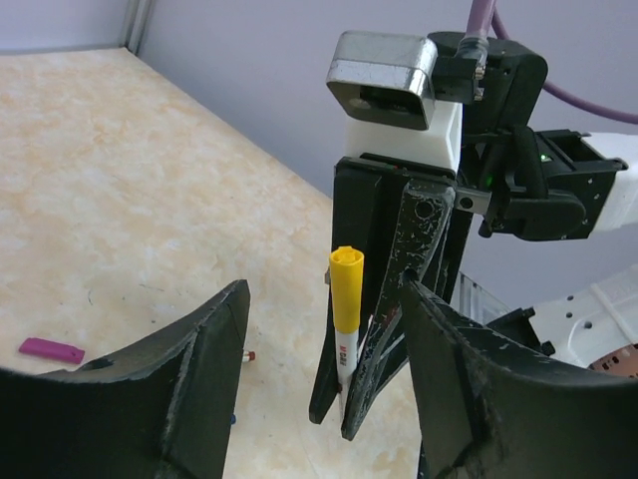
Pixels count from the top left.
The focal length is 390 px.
I'm checking: the spot at pixel (x=489, y=167) further than 50 centimetres from the camera?
no
In this image, which is closer: the spot at pixel (x=57, y=360) or the spot at pixel (x=455, y=72)? Answer in a sentence.
Between the spot at pixel (x=57, y=360) and the spot at pixel (x=455, y=72), the one closer to the camera is the spot at pixel (x=455, y=72).
Looking at this photo, is the spot at pixel (x=377, y=102) or the spot at pixel (x=165, y=235) farther from where the picture was taken? Answer in a sentence.
Depth comparison of the spot at pixel (x=377, y=102) and the spot at pixel (x=165, y=235): the farther is the spot at pixel (x=165, y=235).
Depth order question: does the spot at pixel (x=449, y=327) come after the spot at pixel (x=204, y=257) going away from the camera?
no
Please compute the straight-line distance between the spot at pixel (x=449, y=327) and the spot at pixel (x=377, y=102). (Unit: centimeters) Answer in a sentence.
Measured point to point, the spot at pixel (x=449, y=327) and the spot at pixel (x=377, y=102) are 10.4 centimetres apart.
How far is the spot at pixel (x=455, y=72) from the spot at pixel (x=165, y=235), in centimeters? Answer in a sentence.
The spot at pixel (x=455, y=72) and the spot at pixel (x=165, y=235) sit about 37.9 centimetres from each other.
